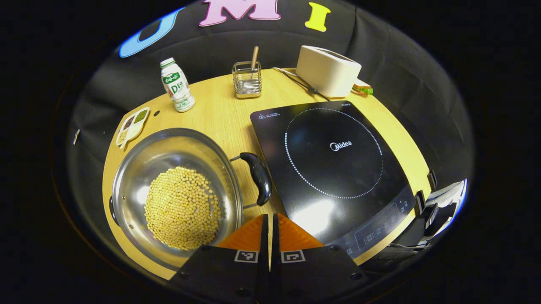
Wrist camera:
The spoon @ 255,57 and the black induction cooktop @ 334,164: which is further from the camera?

The spoon.

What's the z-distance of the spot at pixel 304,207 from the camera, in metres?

0.160 m.

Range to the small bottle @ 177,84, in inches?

9.7 in.

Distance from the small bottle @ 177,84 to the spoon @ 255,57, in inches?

9.4 in.

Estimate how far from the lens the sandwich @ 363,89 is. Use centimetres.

35.5 cm.

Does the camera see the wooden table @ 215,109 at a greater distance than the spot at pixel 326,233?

Yes.

